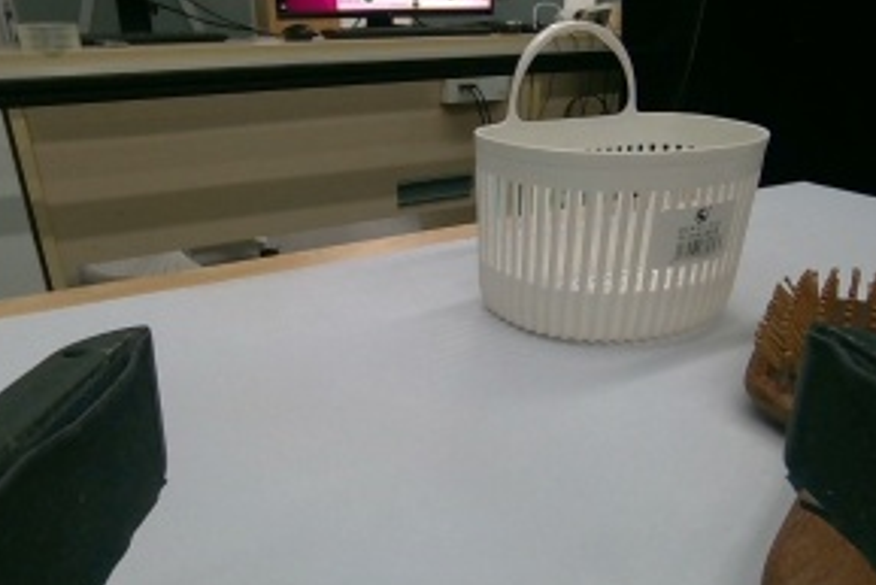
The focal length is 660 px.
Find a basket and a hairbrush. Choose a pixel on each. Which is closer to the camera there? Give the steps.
Basket: at (619, 225), depth ≈ 31.5 cm
Hairbrush: at (780, 374), depth ≈ 27.2 cm
Compare the depths: 27.2 < 31.5
Closer: hairbrush
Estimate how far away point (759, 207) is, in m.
0.58
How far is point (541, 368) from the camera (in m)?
0.33
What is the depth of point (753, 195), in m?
0.34
